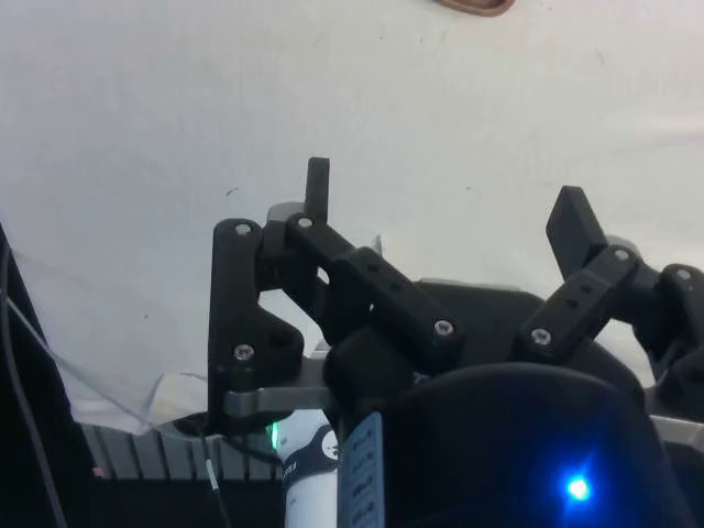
closer to camera (the spot at pixel (x=26, y=355) vs the spot at pixel (x=21, y=218)):
the spot at pixel (x=21, y=218)
lens-to-spot at pixel (x=150, y=305) distance:
76.5 centimetres
depth reading for the spot at pixel (x=468, y=251):
71.0 centimetres
spatial distance the spot at pixel (x=468, y=251) to the spot at pixel (x=150, y=305):
36.3 centimetres
the spot at pixel (x=490, y=270) or the spot at pixel (x=220, y=130) nearer camera:
the spot at pixel (x=220, y=130)
the spot at pixel (x=299, y=184) distance from viewpoint:
64.2 centimetres
